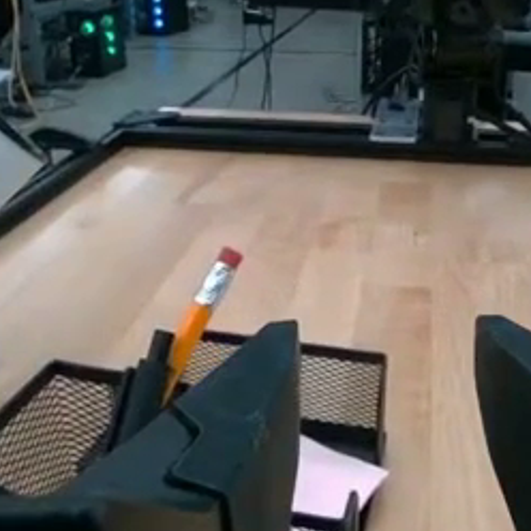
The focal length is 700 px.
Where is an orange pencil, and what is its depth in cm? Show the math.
Pixel: (228, 264)
Edges: (167, 376), (232, 251)
Size in pixels = √((232 − 167)² + (376 − 251)²) = 141 px
True size ≈ 4.2 cm
Depth = focal length × true size ÷ size in pixels = 700 × 4.2 ÷ 141 = 20.9 cm
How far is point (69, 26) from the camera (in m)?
4.540
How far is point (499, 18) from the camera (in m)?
0.520
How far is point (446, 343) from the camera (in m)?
0.430
